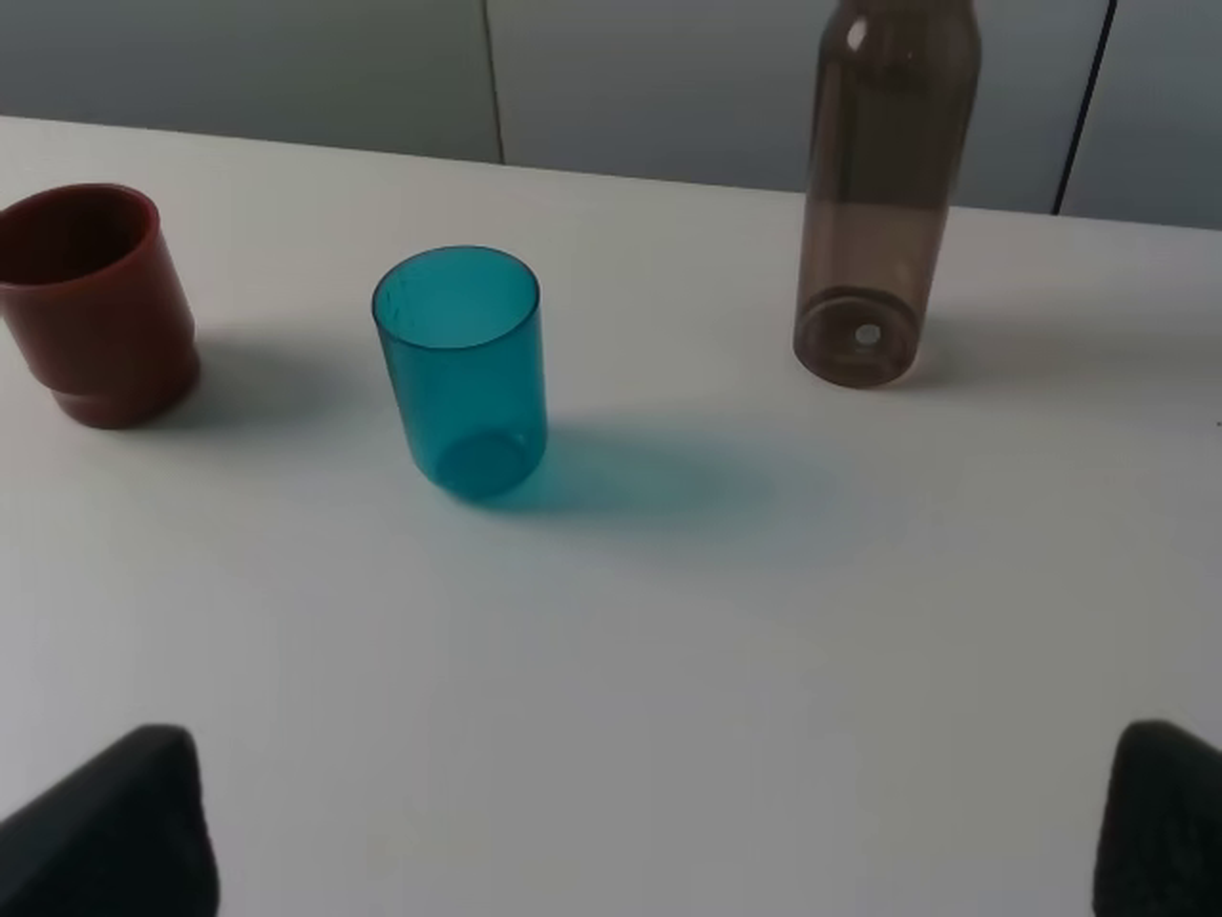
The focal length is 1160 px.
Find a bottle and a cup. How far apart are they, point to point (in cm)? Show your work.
Bottle: at (883, 190), depth ~ 50.7 cm
Cup: at (466, 373), depth ~ 48.0 cm
Difference in the image plane ~ 19.5 cm
Depth difference = 50.7 - 48.0 = 2.7 cm
Distance = sqrt(difference in the image plane**2 + depth difference**2) = sqrt(19.5**2 + 2.7**2) = 19.7 cm
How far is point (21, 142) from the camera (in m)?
0.732
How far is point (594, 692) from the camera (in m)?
0.457
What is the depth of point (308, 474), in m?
0.538
